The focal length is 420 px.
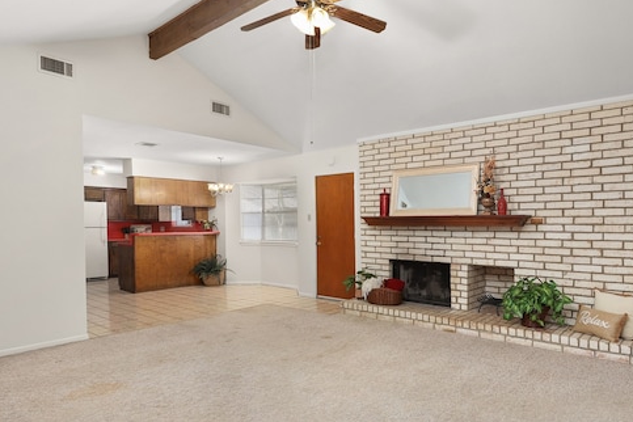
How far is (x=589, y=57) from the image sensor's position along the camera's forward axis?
3.56 metres

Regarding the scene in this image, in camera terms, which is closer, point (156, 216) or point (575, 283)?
point (575, 283)

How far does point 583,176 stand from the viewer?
4.00 m

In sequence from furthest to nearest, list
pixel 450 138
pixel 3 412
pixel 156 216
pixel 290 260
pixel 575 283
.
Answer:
pixel 156 216 > pixel 290 260 > pixel 450 138 > pixel 575 283 > pixel 3 412

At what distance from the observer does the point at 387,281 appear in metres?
5.25

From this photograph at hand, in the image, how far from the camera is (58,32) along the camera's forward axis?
380 cm

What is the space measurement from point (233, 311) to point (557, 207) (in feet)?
12.9

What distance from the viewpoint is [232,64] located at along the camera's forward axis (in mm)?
5130

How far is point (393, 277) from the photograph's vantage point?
18.2ft

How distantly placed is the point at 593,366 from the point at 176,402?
3.10 m

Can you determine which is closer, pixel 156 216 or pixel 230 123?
pixel 230 123

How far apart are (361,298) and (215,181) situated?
168 inches

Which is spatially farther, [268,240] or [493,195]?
[268,240]

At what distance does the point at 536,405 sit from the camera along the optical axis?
2.55 m

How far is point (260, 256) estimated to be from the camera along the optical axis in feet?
26.0

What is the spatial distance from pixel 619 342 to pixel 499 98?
2.48 metres

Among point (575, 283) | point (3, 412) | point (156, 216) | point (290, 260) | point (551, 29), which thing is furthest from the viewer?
point (156, 216)

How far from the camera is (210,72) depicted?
17.8 ft

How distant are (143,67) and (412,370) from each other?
4212 millimetres

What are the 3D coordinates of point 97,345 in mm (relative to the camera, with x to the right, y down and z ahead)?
(-2066, 1274, 4018)

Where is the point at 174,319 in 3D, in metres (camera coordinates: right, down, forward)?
(-1.71, 1.31, 5.14)

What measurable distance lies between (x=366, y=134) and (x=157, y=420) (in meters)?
4.23

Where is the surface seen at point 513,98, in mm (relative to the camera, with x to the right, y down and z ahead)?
(1986, -1126, 4269)
